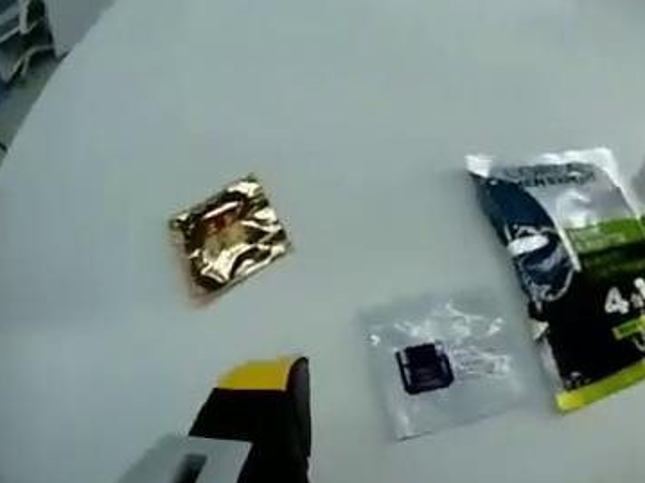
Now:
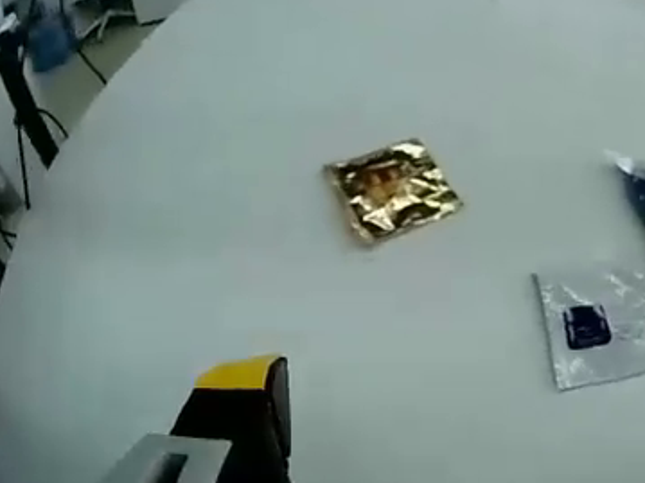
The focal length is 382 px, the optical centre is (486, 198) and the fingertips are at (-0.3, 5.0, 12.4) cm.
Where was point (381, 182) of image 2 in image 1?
[217, 229]
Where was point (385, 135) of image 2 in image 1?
[225, 176]
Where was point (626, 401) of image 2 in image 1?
[479, 444]
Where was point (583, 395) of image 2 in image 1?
[425, 444]
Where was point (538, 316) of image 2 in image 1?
[368, 362]
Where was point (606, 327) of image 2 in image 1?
[448, 367]
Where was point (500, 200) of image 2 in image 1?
[332, 231]
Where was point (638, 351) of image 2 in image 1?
[490, 388]
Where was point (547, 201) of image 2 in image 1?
[383, 226]
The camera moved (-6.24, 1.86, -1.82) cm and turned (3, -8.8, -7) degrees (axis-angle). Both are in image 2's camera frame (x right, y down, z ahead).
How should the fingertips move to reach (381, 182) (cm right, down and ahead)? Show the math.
Match in image 1: (217, 229)
Lens distortion: too large to triangulate
Depth by eye ≈ 21.0 cm
Right of the camera ≈ -6.0 cm
Down from the camera ≈ -0.9 cm
From the fingertips = (right, down, depth) − fingertips = (-6.0, -0.9, 21.0) − (-0.3, 5.0, 12.4) = (-5.7, -5.9, 8.6) cm
Between the fingers? no
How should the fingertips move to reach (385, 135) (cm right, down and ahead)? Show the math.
Match in image 1: (225, 176)
Lens distortion: too large to triangulate
Depth by eye ≈ 23.6 cm
Right of the camera ≈ -6.5 cm
Down from the camera ≈ -4.0 cm
From the fingertips = (right, down, depth) − fingertips = (-6.5, -4.0, 23.6) − (-0.3, 5.0, 12.4) = (-6.2, -9.0, 11.2) cm
Between the fingers? no
